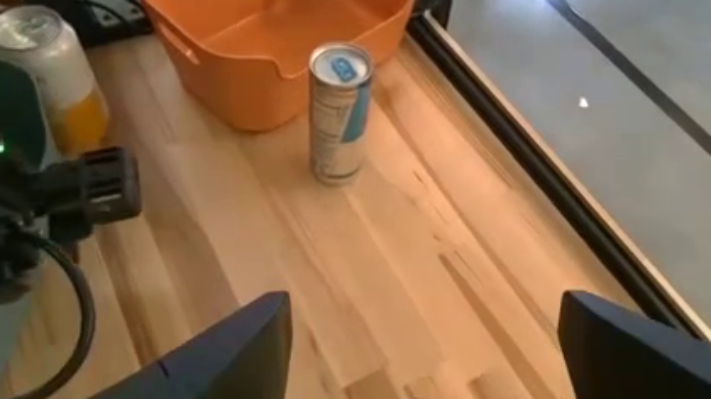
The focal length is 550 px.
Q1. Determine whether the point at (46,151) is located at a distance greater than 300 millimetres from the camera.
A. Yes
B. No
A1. A

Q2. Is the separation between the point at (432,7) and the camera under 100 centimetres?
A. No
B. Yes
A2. B

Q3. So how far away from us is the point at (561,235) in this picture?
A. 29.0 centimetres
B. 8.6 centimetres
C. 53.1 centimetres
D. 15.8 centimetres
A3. C

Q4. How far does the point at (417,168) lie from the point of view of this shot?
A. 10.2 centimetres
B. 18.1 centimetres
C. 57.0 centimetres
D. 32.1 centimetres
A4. C

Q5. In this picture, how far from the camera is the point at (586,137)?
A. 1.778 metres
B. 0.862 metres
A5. A

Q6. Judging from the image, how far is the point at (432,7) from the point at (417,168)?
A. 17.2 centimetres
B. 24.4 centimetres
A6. B

